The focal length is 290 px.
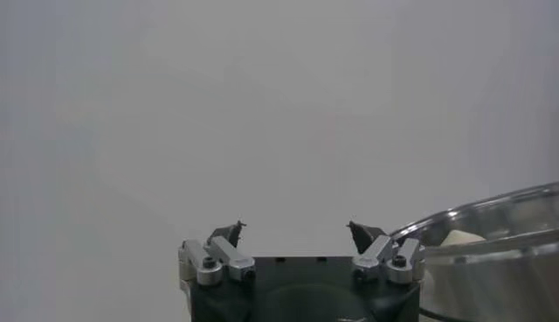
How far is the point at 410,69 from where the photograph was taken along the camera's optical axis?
699mm

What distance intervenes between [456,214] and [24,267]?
30.94 inches

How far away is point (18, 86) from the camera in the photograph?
21.29 inches

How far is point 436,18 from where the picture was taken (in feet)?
2.386

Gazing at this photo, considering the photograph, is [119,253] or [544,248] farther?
[119,253]

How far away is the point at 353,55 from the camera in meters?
0.675

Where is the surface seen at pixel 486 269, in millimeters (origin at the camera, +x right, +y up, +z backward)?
(185, -96, -255)

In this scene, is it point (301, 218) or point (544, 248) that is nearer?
point (544, 248)

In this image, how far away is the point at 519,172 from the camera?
0.737 m

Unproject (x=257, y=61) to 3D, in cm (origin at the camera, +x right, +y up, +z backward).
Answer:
(-5.2, 22.1, -63.3)

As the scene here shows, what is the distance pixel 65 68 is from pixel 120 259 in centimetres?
39.0

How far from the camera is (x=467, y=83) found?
2.394 ft

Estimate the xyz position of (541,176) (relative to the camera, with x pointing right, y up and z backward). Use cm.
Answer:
(68.0, -3.7, -74.4)

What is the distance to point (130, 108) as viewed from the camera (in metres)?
0.580

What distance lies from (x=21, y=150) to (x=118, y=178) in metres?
0.180

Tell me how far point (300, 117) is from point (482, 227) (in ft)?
1.281

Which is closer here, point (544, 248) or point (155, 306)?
point (544, 248)

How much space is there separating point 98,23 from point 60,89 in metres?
0.152

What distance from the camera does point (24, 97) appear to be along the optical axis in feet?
1.781

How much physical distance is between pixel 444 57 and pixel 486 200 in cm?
41.7

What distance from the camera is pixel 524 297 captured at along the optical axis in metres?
0.238
